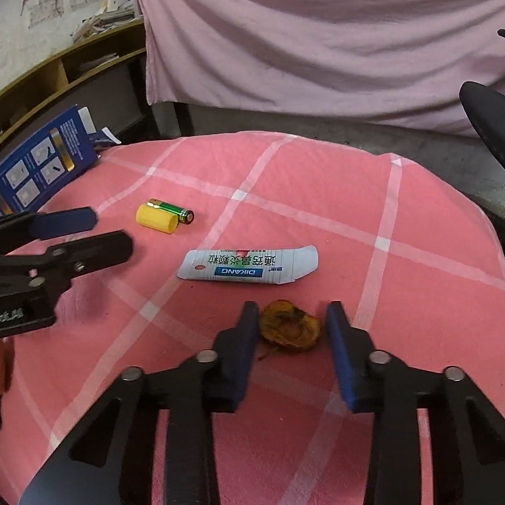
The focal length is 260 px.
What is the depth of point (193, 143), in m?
0.231
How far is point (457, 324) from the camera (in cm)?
11.1
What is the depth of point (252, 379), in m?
0.097
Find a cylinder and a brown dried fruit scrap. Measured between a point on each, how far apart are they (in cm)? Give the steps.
Cylinder: pixel (157, 217), depth ≈ 15.5 cm
Brown dried fruit scrap: pixel (289, 326), depth ≈ 11.1 cm
Offset in the image plane ≈ 10.4 cm
Depth offset = 15.5 − 11.1 = 4.4 cm
Total distance = √(offset in the image plane² + depth offset²) = √(10.4² + 4.4²) = 11.3 cm
